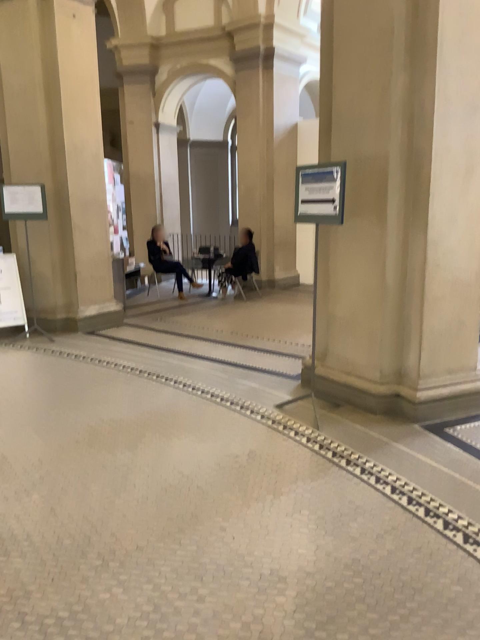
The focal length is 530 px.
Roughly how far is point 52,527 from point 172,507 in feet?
1.93

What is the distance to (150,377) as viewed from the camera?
15.9 ft

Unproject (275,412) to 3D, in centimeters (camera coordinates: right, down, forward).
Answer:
(26, 71, 400)

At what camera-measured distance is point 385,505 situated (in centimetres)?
275

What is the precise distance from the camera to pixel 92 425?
12.5 feet

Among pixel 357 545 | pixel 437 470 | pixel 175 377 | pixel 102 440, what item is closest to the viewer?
pixel 357 545

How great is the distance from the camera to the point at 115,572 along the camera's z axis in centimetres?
227

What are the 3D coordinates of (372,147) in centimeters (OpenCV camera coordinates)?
(93, -121, 377)

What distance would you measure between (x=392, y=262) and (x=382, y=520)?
1.91m

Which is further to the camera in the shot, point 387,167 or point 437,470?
point 387,167

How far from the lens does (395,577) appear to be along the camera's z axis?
87.4 inches

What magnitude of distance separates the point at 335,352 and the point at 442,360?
33.7 inches

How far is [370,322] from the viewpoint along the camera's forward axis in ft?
13.2

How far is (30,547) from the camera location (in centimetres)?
245

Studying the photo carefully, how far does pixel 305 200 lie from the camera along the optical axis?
3.56 m

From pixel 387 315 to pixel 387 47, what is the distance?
1.84 m

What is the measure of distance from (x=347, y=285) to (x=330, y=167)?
990mm

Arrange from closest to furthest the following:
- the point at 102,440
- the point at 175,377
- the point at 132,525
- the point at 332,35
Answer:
the point at 132,525, the point at 102,440, the point at 332,35, the point at 175,377

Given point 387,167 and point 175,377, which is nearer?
point 387,167

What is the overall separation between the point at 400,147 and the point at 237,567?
9.45 feet

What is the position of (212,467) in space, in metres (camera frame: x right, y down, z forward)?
(-0.17, 0.89, 3.17)

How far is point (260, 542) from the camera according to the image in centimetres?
246

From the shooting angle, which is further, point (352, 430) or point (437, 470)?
point (352, 430)
